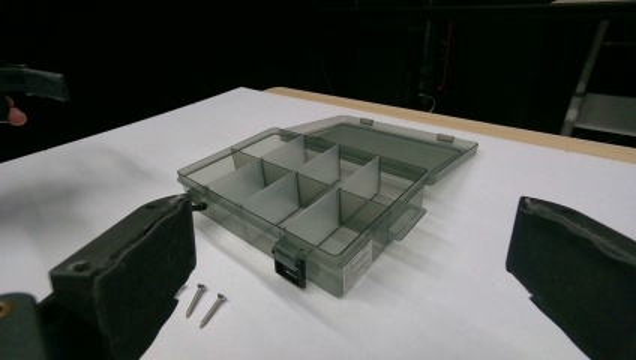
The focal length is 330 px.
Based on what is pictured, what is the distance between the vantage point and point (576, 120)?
50.62 inches

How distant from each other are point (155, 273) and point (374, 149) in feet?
1.149

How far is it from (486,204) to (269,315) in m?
0.211

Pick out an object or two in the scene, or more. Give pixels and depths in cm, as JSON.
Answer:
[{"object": "box", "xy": [300, 195], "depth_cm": 30.3}]

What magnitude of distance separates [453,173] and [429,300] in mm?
171

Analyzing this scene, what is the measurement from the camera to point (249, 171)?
0.313 m

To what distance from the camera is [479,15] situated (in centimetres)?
102.6

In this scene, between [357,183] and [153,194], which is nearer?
[357,183]

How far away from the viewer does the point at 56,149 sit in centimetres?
50.9

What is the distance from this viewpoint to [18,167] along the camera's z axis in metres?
0.462

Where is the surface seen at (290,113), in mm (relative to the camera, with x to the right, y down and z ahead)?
(-45, -111, 543)

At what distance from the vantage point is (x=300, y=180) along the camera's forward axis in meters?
0.291

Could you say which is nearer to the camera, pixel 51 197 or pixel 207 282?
pixel 207 282

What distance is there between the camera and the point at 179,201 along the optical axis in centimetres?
8.2

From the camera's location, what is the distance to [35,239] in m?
0.310

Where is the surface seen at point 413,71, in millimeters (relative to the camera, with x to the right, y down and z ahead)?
(459, -520, 1559)

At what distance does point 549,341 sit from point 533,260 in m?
0.148

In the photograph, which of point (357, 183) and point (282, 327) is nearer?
point (282, 327)
